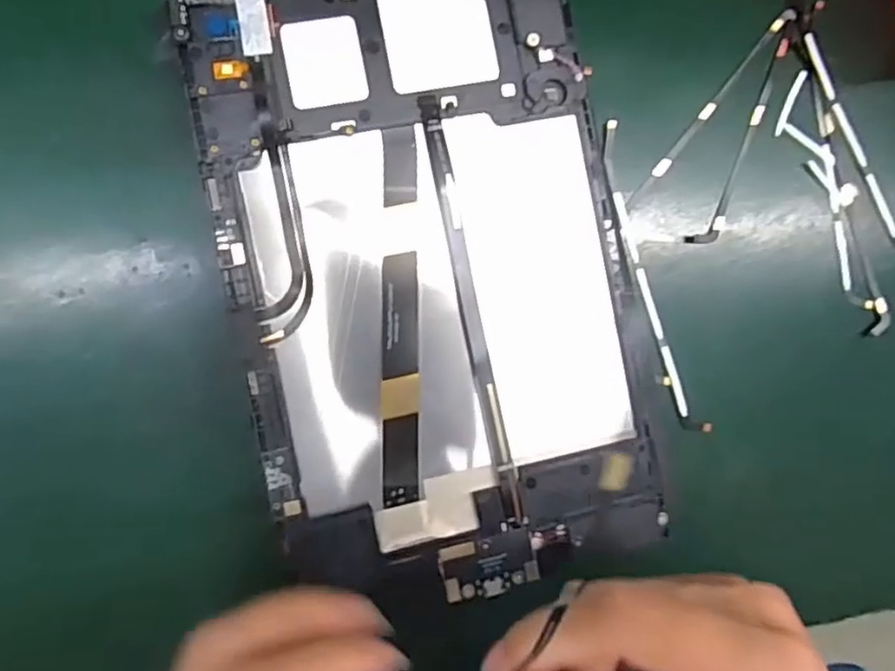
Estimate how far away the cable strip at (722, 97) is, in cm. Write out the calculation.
Endpoints: (793, 10), (627, 211)
Real size ~ 11.9 cm
Size in the image = sqrt((793 - 627)**2 + (211 - 10)**2) = 261 px
Focal length ~ 640 px
Depth = focal length * real size / size in the image = 640 * 11.9 / 261 = 29.2 cm
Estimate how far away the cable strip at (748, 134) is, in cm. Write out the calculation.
Endpoints: (789, 41), (693, 244)
Real size ~ 10.3 cm
Size in the image = sqrt((789 - 693)**2 + (244 - 41)**2) = 225 px
Depth = focal length * real size / size in the image = 640 * 10.3 / 225 = 29.3 cm
